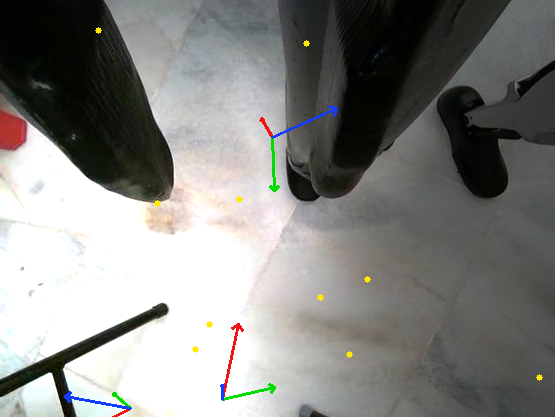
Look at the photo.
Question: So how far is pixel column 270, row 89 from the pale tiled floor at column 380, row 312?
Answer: 44.6 cm.

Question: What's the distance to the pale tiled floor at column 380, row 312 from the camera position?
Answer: 62.5 cm.

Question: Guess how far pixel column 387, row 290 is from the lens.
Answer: 62.3 cm.

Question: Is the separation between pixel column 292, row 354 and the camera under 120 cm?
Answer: Yes.

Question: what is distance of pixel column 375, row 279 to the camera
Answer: 62.4 cm.

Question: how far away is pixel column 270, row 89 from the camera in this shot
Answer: 62.8 cm.

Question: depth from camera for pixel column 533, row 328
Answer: 60.9 cm.

